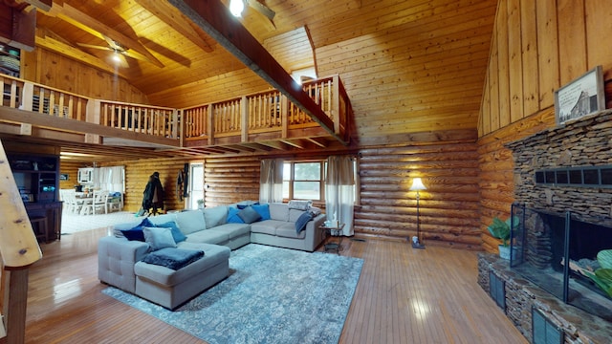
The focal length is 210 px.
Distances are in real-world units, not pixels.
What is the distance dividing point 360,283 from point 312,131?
267cm

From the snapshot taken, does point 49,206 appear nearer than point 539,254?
No

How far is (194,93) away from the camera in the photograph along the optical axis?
20.8ft

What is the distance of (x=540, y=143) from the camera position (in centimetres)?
237

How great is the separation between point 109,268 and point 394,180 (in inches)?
207

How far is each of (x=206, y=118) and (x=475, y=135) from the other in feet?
19.7

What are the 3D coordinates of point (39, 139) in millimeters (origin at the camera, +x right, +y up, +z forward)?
(-5473, 658, 4324)

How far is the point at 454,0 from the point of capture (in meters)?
3.35

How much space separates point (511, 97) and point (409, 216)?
110 inches

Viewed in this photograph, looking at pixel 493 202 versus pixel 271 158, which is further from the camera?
pixel 271 158

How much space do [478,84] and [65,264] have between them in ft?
25.7

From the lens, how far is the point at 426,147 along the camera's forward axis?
186 inches

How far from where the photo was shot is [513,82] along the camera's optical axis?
10.3 feet

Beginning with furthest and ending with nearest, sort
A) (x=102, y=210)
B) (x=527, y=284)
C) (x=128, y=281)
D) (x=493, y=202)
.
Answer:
1. (x=102, y=210)
2. (x=493, y=202)
3. (x=128, y=281)
4. (x=527, y=284)

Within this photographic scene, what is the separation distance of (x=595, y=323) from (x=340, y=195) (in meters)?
3.99

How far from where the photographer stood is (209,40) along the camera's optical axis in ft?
16.5

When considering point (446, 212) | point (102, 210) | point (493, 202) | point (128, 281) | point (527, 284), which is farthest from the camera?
point (102, 210)

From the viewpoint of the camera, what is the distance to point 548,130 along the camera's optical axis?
2.17 metres

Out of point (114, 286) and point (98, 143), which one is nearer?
point (114, 286)

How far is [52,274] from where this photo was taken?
3.06 meters

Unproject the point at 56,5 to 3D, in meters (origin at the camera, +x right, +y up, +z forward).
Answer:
(-4.11, 2.76, 3.47)

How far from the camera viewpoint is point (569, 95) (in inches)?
85.6

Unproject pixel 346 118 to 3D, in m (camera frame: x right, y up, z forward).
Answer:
(0.92, 1.20, 4.74)
